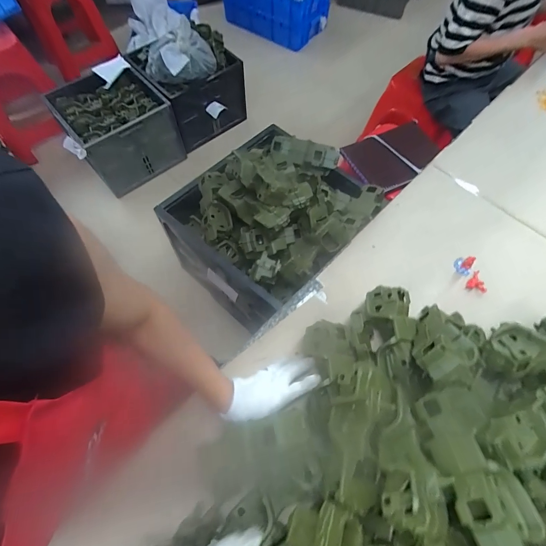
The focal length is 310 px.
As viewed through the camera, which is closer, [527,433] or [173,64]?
[527,433]

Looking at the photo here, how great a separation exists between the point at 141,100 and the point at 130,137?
0.218 meters

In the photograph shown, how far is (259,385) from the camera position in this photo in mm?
511

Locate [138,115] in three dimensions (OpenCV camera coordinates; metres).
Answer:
(-0.595, -0.698, 1.376)

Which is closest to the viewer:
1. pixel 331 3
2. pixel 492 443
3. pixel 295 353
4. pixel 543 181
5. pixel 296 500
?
pixel 492 443

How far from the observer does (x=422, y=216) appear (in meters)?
0.681

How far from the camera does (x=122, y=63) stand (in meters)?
1.534

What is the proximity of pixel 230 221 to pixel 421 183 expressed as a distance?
449mm

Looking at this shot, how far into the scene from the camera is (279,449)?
0.465m

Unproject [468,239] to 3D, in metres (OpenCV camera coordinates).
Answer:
(0.424, -0.073, 0.674)

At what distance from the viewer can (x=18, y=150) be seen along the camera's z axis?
5.271 ft

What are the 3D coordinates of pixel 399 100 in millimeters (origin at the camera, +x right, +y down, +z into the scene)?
(504, -685, 1232)

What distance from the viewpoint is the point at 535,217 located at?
73.9 cm

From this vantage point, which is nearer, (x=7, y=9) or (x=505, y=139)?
(x=505, y=139)

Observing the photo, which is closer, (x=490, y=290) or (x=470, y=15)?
(x=490, y=290)

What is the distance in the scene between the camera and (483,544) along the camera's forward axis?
1.156 feet

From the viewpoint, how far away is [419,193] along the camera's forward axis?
0.699 meters

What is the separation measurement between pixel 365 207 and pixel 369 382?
1.444 ft

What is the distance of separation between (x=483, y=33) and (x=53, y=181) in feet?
6.097

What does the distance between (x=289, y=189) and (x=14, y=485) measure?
608mm

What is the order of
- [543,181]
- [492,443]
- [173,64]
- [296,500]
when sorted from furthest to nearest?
[173,64] → [543,181] → [296,500] → [492,443]

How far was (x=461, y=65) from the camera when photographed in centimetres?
100.8

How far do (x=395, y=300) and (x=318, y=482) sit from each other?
0.303 m
